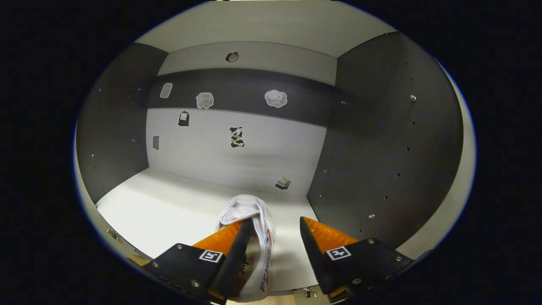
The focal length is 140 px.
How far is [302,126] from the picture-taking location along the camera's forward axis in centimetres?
29.1

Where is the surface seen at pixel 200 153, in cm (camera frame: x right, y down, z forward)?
(-17.6, -0.5, 30.2)

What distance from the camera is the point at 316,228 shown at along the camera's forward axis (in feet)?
0.354

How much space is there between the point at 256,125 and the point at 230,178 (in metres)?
0.165

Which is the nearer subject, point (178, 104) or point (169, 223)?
point (169, 223)

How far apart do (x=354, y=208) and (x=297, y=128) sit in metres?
0.217

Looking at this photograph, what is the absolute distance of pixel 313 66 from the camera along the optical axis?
236 millimetres

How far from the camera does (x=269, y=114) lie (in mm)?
278

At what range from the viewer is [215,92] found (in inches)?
9.93

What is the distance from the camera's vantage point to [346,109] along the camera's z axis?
215 mm

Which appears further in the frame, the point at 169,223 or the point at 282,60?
the point at 282,60

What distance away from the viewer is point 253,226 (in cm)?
13.4

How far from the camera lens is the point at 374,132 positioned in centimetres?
13.9

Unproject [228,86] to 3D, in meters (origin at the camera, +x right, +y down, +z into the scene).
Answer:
(-0.094, -0.172, 0.250)

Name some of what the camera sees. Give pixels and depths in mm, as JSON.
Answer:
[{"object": "back wall", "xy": [237, 140], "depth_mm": 296}, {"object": "shelf", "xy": [169, 207], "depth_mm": 203}]

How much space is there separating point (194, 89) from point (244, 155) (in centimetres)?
22.0

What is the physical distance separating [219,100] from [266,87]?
0.108m
